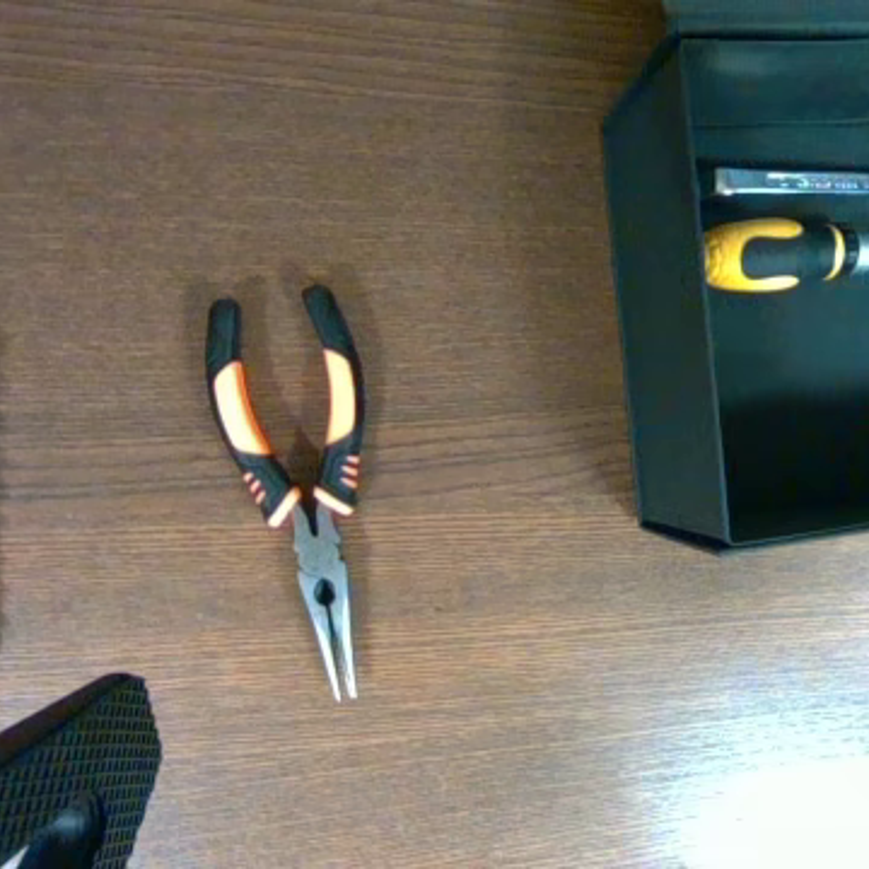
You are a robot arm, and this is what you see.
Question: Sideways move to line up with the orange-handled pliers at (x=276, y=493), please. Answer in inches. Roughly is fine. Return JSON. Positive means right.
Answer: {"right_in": -4}

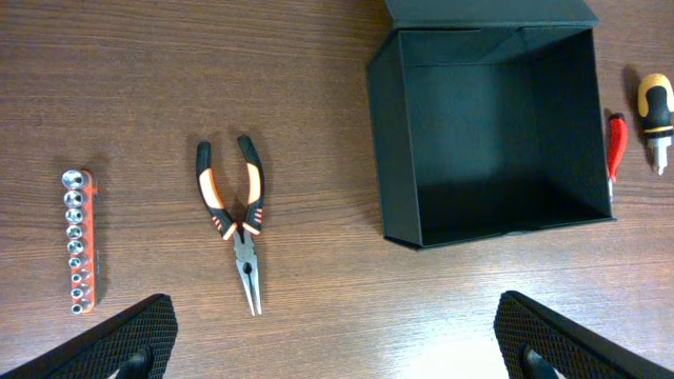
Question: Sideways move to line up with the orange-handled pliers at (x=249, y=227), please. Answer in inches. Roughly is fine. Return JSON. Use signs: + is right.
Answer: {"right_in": -3}

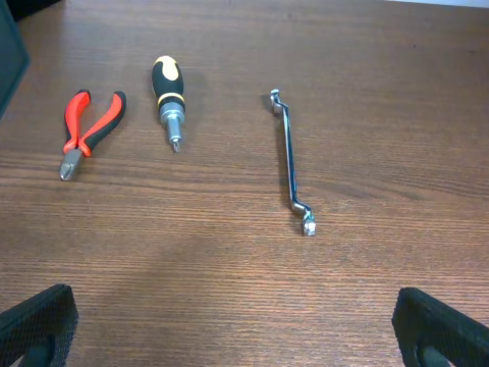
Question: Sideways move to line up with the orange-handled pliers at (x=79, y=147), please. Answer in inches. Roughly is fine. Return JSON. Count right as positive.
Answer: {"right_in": -5}

